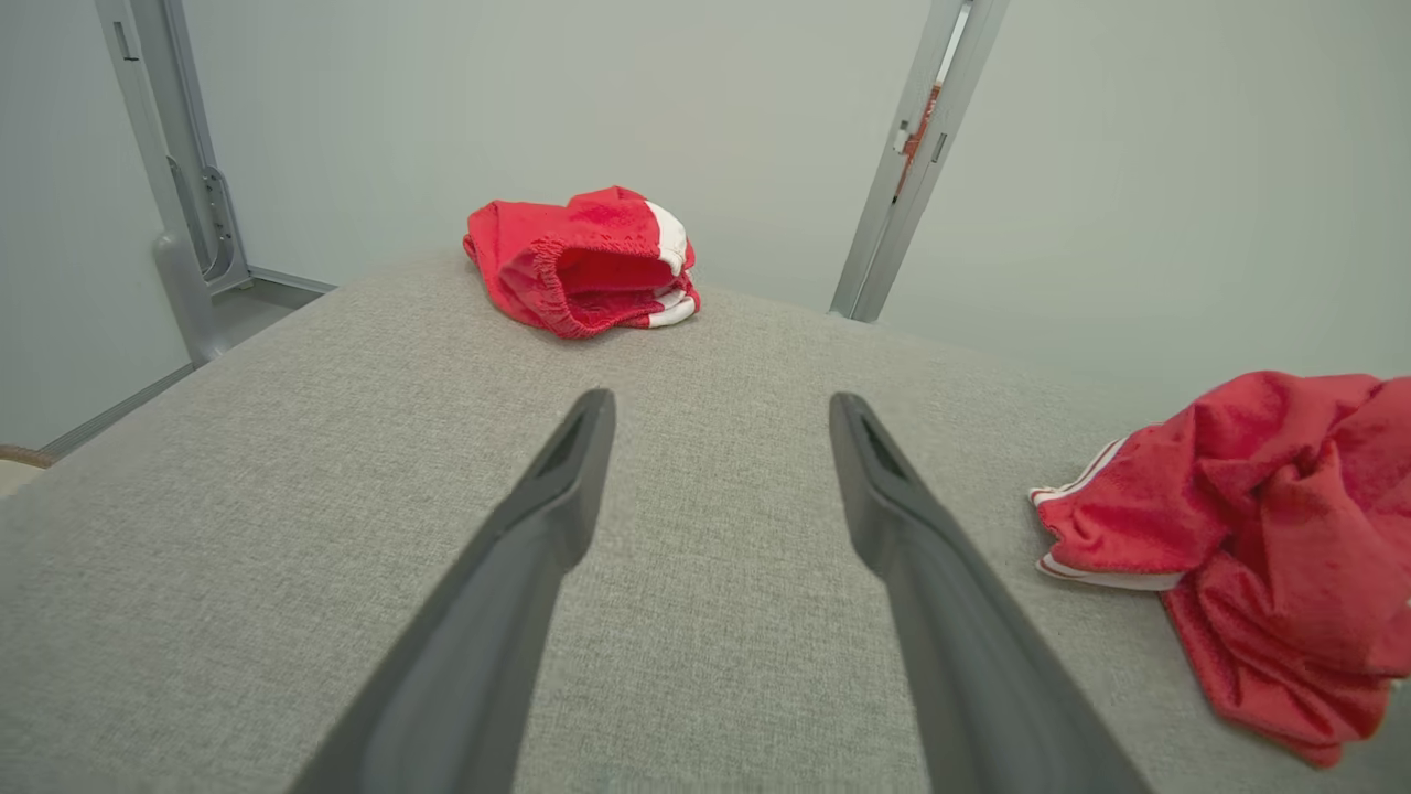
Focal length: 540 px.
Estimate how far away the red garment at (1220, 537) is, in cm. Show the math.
True span ≈ 13.6 cm
Edges: (1220, 386), (1220, 714)
Span in pixels = 714 - 386 = 328 px
Distance = focal length · true span / span in pixels = 540 · 13.6 / 328 = 22.4 cm
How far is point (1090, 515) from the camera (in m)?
0.253
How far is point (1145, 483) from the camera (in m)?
0.242
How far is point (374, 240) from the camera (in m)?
0.827
